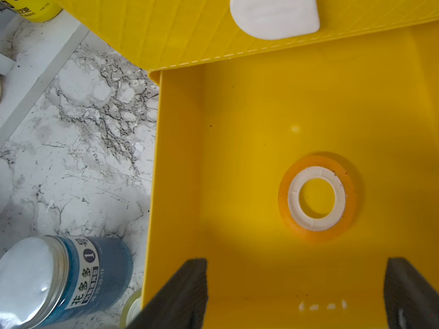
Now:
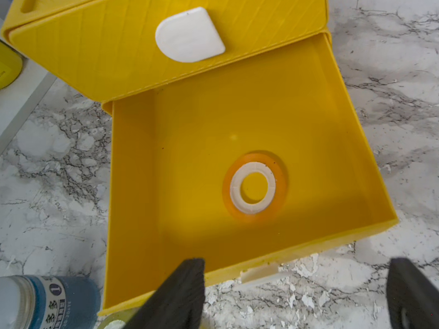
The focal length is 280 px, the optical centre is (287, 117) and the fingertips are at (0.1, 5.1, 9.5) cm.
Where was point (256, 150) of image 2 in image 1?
[325, 152]
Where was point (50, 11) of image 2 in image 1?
out of view
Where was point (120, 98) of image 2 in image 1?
[170, 68]
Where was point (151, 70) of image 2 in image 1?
[214, 40]
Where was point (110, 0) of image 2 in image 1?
out of view
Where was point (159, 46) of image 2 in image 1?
[233, 14]
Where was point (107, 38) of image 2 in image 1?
out of view
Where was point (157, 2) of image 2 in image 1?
out of view
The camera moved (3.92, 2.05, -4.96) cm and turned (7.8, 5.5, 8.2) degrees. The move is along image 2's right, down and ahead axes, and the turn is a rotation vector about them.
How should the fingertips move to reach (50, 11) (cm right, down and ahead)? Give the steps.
Match in image 1: out of view, so can't triangulate
Depth ≈ 15.2 cm
Right of the camera ≈ -12.9 cm
Down from the camera ≈ -5.4 cm
From the fingertips = (right, down, depth) − fingertips = (-12.9, -5.4, 15.2) − (0.1, 5.1, 9.5) = (-13.0, -10.5, 5.7) cm
Would the fingertips close on that exact spot? no
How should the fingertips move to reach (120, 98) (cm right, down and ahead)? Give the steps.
Match in image 1: (170, 68)
Lens distortion: small
Corrected for the turn = (170, 68) rotated by (-7.8, -5.5, -8.2) degrees = (135, 125)
Shift in y = 125 − 98 = 27 px
Pixels from centre = 125 − 117 = 8 px
Depth = (focal length × move down − pixels from centre × move ahead) / shift = (280 × 2.05 − 8 × (-4.96)) / 27 = (574 − (-39.68)) / 27 = 613.68 / 27 = 22.7 cm
Right of the camera ≈ -13.6 cm
Down from the camera ≈ -1.4 cm
From the fingertips = (right, down, depth) − fingertips = (-13.6, -1.4, 22.7) − (0.1, 5.1, 9.5) = (-13.7, -6.5, 13.2) cm
Would the fingertips close on that exact spot? no
